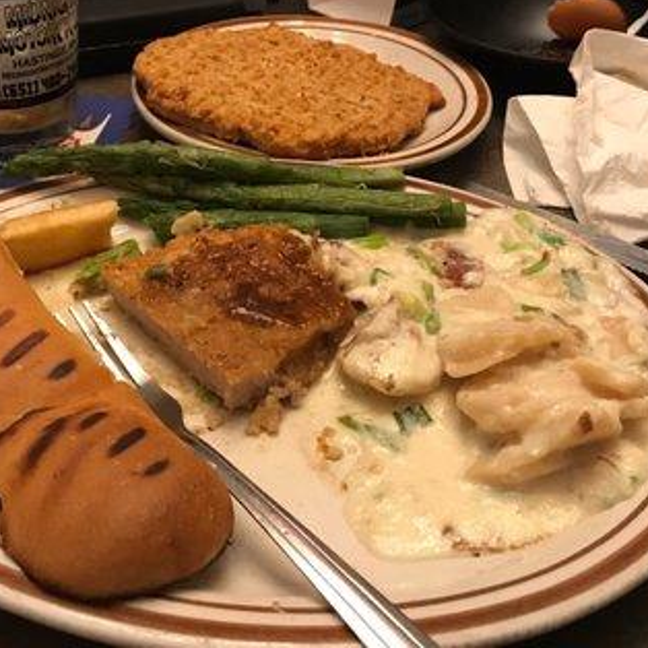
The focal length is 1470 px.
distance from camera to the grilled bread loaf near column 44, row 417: 476 millimeters
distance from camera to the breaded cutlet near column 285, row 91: 679 millimeters
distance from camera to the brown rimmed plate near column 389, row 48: 753 millimeters
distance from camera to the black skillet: 798 millimeters
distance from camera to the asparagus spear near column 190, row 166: 606 millimeters
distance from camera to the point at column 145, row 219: 603 millimeters
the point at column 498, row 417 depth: 502 millimeters
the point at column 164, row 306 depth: 543 millimeters
